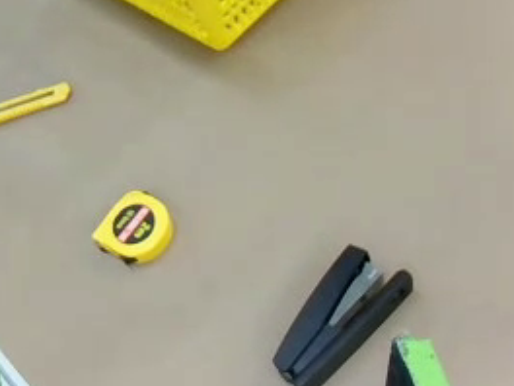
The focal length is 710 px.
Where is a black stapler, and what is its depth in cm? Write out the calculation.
Pixel: (355, 295)
Endpoints: (312, 295), (363, 341)
Apparent size = √((363 − 312)² + (341 − 295)²) = 69 px
Actual size ≈ 5.1 cm
Depth = focal length × actual size / apparent size = 710 × 5.1 / 69 = 52.5 cm
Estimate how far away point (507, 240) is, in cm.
52.4
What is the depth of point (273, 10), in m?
0.733
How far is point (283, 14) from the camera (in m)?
0.726
